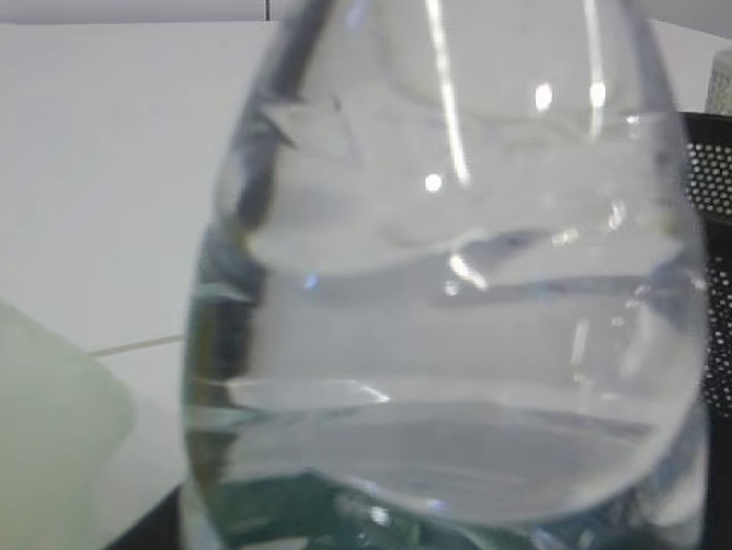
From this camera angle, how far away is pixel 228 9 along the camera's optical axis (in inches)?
31.40

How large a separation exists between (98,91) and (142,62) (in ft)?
0.296

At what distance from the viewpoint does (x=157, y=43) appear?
0.688 meters

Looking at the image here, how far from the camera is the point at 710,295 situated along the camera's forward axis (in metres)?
0.162

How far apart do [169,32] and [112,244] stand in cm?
44.7

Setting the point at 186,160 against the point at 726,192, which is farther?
the point at 186,160

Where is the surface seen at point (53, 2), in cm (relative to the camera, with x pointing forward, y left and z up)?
(73.9, 30.0, 26.2)

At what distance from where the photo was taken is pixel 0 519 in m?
0.189

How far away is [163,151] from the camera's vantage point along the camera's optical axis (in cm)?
45.0

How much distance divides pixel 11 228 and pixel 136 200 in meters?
0.060

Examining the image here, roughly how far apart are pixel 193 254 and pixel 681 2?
3.122 ft

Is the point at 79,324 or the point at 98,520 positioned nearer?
the point at 98,520

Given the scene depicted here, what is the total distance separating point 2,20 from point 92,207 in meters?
0.462

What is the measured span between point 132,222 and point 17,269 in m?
0.060

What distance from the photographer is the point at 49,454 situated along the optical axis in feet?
0.721

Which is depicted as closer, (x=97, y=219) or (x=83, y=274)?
(x=83, y=274)

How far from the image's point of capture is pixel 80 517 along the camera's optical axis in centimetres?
20.3

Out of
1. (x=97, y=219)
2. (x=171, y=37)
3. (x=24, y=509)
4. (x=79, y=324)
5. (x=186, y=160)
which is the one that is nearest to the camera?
(x=24, y=509)

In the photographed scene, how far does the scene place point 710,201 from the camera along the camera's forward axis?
22.6cm

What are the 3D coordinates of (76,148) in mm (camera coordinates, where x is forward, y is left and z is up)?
(447, 169, 74)

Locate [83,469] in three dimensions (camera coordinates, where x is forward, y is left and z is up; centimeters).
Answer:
(21.9, 8.1, -5.6)

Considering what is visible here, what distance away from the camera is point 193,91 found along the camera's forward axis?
0.564 meters

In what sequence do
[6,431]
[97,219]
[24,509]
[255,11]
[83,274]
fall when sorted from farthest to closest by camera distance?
1. [255,11]
2. [97,219]
3. [83,274]
4. [6,431]
5. [24,509]
